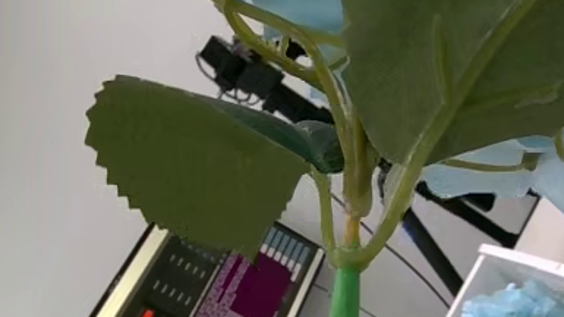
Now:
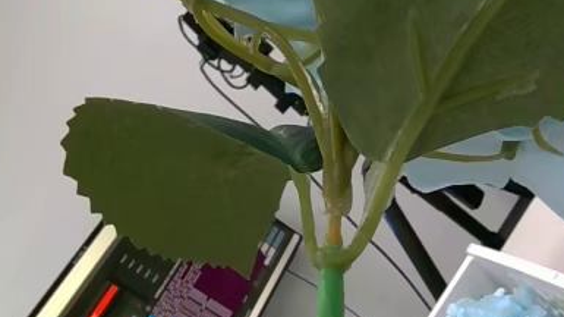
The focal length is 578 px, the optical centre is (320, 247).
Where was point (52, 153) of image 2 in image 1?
[82, 188]
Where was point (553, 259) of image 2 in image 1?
[559, 254]
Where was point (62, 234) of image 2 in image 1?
[97, 264]
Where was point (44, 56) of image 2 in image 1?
[70, 97]
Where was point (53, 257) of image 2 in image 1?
[90, 287]
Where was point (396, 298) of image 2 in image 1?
[422, 304]
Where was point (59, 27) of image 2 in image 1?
[82, 69]
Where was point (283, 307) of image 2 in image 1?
out of view
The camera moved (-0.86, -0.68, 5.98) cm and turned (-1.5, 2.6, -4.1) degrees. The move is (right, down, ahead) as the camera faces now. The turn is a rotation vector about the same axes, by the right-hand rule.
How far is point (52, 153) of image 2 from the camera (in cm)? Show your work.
In image 1: (82, 188)
Lens distortion: small
With the camera's turn undone = (82, 188) rotated by (1.5, -2.6, 4.1) degrees = (55, 153)
Shift in x = 55 − 52 = 3 px, too small to triangulate
Depth by eye ≈ 204.4 cm
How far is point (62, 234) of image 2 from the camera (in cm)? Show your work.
In image 1: (97, 264)
Lens distortion: small
With the camera's turn undone = (97, 264) rotated by (1.5, -2.6, 4.1) degrees = (66, 232)
Shift in x = 66 − 62 = 4 px, too small to triangulate
Depth by eye ≈ 205.3 cm
